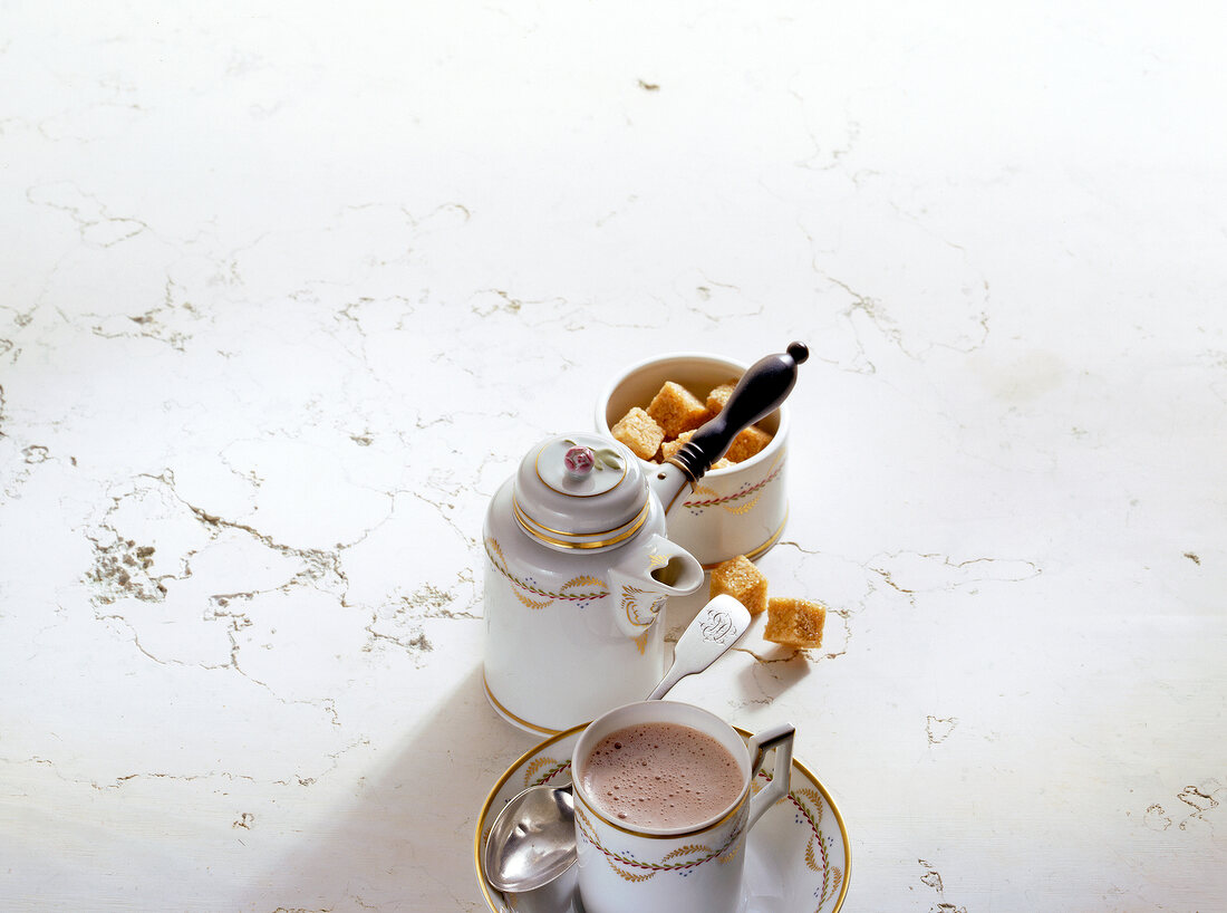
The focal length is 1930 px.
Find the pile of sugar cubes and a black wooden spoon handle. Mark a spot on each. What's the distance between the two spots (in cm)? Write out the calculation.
Pile of sugar cubes: pixel (683, 424), depth ≈ 81.0 cm
Black wooden spoon handle: pixel (743, 409), depth ≈ 73.7 cm
Difference across the image ≈ 2.1 cm
Depth difference = 81.0 - 73.7 = 7.3 cm
Distance = sqrt(difference across the image^2 + depth difference^2) = sqrt(2.1^2 + 7.3^2) = 7.6 cm
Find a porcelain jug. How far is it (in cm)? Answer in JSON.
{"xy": [597, 564], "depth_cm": 69.2}
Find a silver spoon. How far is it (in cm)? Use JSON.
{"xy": [552, 809], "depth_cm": 69.4}
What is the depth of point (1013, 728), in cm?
75.5
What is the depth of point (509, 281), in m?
0.992
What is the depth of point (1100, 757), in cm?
74.6
